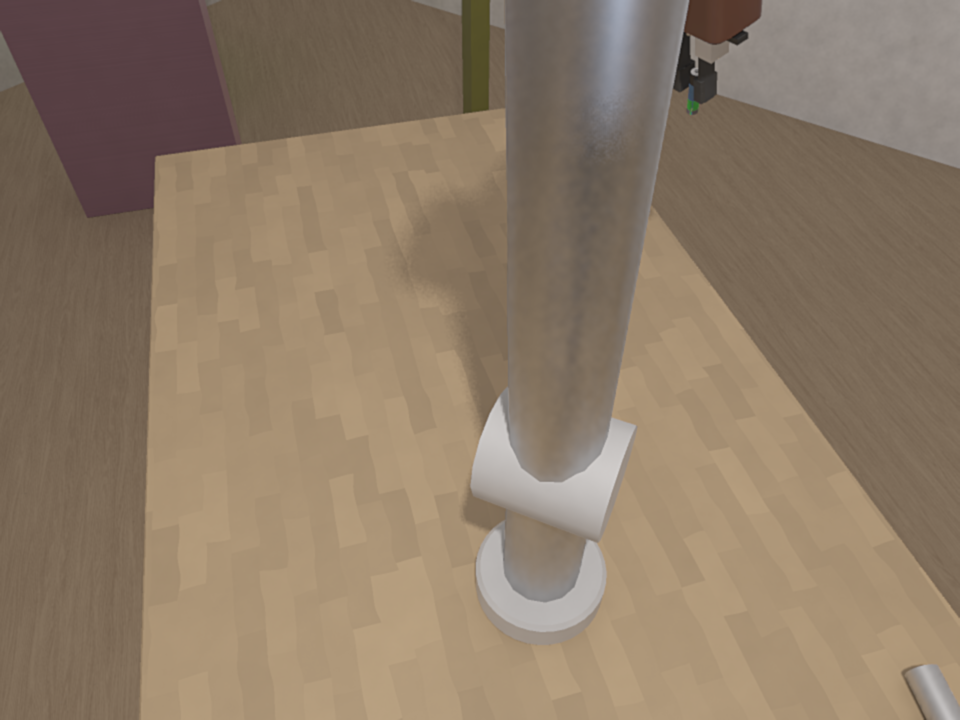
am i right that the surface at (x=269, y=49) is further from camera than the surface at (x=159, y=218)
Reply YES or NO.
YES
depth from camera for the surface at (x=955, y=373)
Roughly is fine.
approx. 177 cm
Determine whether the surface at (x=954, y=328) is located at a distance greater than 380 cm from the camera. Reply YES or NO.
NO
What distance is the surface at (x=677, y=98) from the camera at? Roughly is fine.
approx. 268 cm
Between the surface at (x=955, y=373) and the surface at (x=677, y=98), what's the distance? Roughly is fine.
approx. 140 cm
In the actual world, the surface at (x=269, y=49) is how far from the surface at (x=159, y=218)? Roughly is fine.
approx. 217 cm
